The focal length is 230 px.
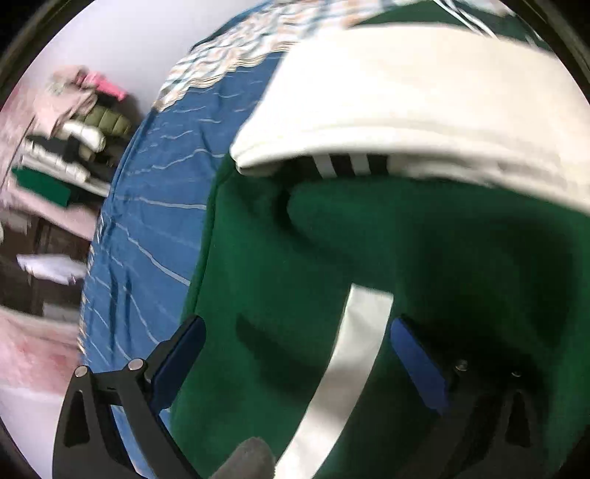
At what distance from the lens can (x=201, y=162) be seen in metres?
0.22

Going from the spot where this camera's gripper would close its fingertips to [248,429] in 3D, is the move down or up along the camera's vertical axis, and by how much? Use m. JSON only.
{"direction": "down", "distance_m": 0.071}

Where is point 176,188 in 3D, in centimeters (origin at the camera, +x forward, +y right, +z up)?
(22.9, -14.5, 7.6)

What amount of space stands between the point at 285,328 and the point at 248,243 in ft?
0.17

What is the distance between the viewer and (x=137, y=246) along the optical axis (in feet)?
0.79

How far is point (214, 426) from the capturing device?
105 millimetres

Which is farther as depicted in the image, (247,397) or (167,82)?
(167,82)

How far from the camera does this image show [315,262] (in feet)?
0.38

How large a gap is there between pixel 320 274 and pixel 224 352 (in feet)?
0.24

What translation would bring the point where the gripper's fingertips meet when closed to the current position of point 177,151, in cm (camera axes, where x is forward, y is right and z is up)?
(13.7, -17.6, 18.1)

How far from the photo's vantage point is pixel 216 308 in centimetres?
12.9

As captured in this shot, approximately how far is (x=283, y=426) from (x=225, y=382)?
43 millimetres

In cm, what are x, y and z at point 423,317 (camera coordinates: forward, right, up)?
(8.6, 5.5, -2.9)

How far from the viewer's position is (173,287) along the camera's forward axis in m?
0.17

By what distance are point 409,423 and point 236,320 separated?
10.8 centimetres

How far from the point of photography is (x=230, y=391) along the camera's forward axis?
0.11 metres

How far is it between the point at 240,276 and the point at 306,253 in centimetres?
4.1

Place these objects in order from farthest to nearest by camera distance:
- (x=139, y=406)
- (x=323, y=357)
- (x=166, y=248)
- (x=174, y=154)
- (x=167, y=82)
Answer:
(x=167, y=82)
(x=174, y=154)
(x=166, y=248)
(x=323, y=357)
(x=139, y=406)

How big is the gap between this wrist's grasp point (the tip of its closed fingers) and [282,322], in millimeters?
19

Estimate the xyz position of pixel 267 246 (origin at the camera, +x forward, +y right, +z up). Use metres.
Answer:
(0.123, -0.018, 0.003)

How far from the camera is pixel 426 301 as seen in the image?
0.09 metres

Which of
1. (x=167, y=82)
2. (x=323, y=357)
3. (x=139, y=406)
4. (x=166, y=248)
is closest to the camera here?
(x=139, y=406)

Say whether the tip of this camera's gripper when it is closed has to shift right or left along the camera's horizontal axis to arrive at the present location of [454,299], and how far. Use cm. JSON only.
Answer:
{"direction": "right", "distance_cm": 6.7}

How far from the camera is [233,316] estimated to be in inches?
4.92

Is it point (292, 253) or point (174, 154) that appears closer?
point (292, 253)

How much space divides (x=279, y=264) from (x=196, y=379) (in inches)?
3.59

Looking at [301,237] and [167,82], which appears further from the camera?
[167,82]
